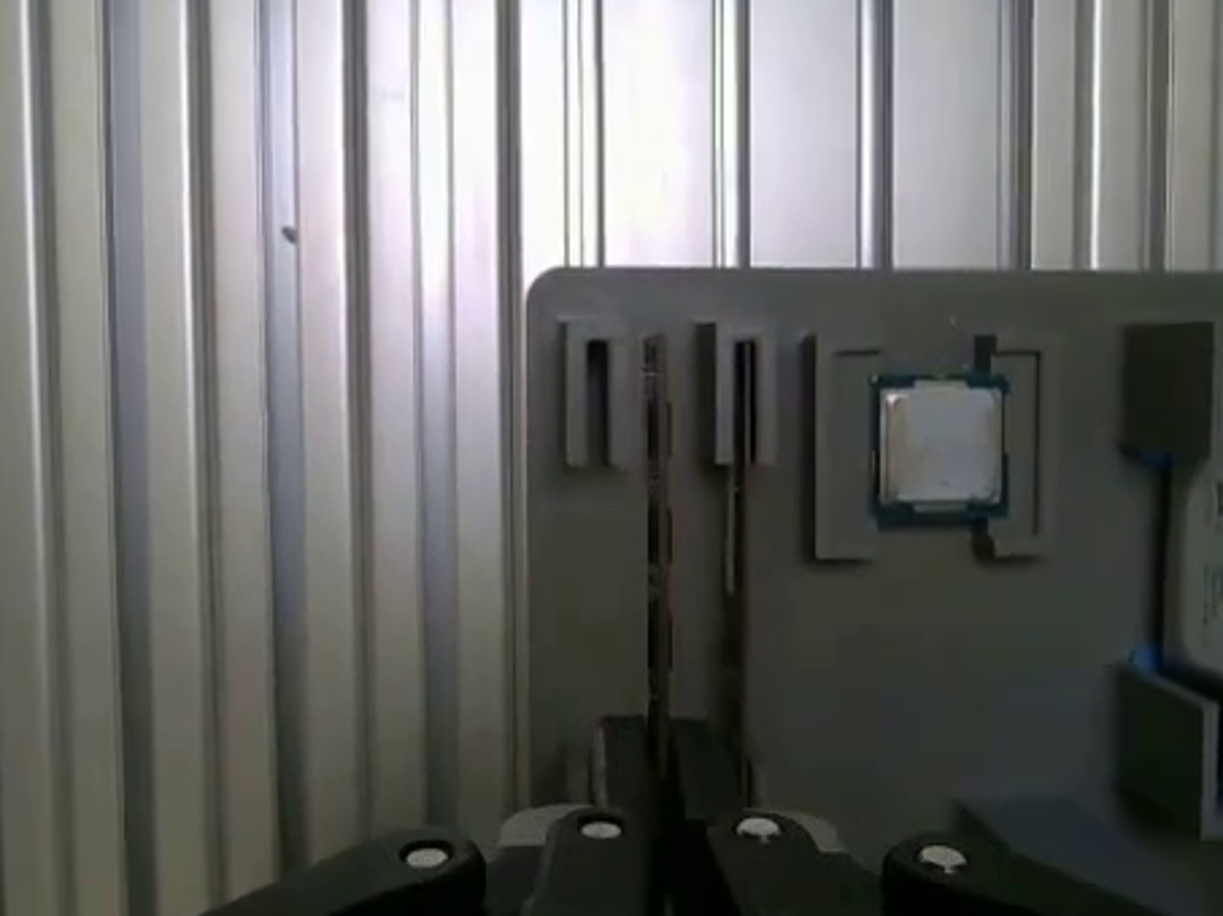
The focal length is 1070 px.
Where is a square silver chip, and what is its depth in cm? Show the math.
Pixel: (940, 428)
Endpoints: (940, 379), (940, 506)
Span in the image = 506 - 379 = 127 px
Real span ~ 3.2 cm
Depth = focal length * real span / span in the image = 1070 * 3.2 / 127 = 27.0 cm
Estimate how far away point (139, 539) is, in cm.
27.5
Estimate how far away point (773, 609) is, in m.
0.279
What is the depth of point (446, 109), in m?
0.277
